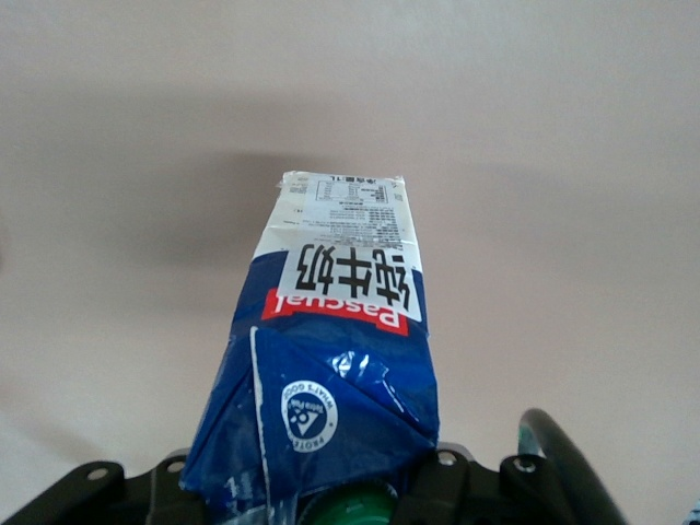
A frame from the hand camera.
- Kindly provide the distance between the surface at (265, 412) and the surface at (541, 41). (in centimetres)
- Approximately 44.4 cm
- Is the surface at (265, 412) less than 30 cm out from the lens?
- Yes
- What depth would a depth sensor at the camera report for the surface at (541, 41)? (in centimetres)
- Approximately 40.8 cm
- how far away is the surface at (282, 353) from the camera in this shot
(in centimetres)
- Approximately 11.9 cm
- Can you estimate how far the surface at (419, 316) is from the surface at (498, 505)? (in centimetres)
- Approximately 6.1 cm
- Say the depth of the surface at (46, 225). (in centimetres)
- Approximately 47.7 cm
